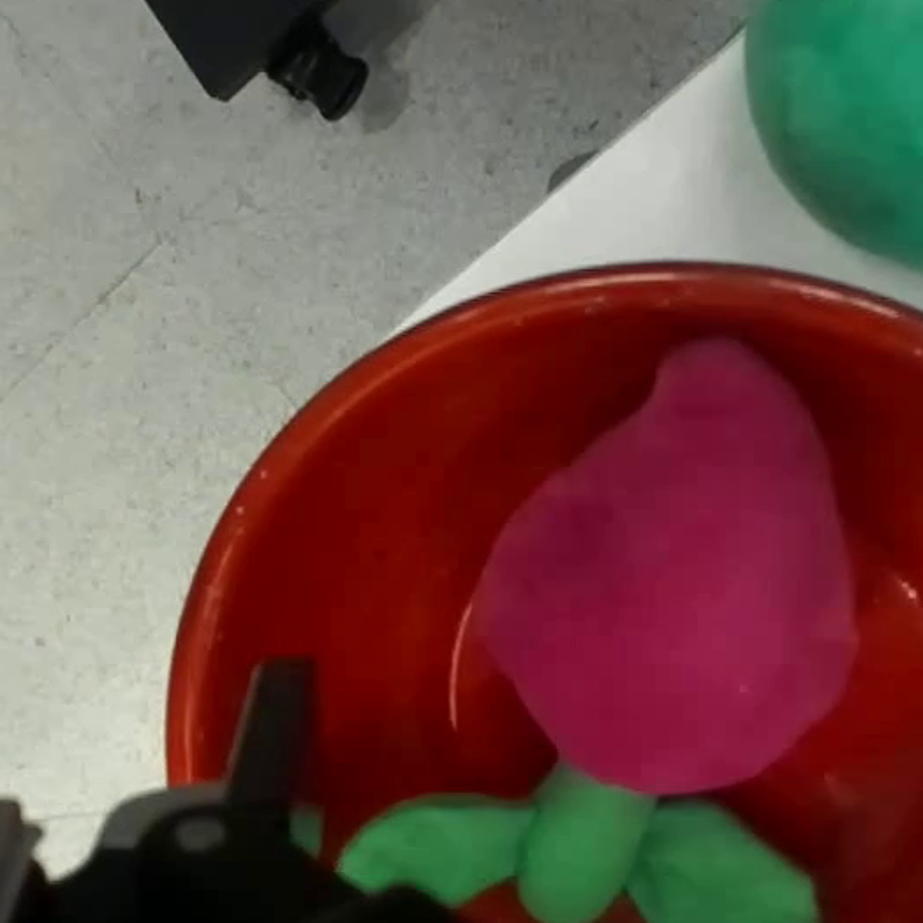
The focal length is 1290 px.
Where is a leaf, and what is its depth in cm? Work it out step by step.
Pixel: (437, 846)
Endpoints: (362, 828), (517, 860)
Span in the image = √((517 - 362)² + (860 - 828)²) = 158 px
True span ≈ 3.0 cm
Depth = focal length × true span / span in the image = 1290 × 3.0 / 158 = 24.5 cm
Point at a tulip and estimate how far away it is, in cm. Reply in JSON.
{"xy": [671, 583], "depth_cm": 20.4}
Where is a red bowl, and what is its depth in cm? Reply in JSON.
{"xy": [312, 532], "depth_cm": 22.5}
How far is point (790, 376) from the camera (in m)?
0.20
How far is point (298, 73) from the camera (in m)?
0.68
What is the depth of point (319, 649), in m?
0.24
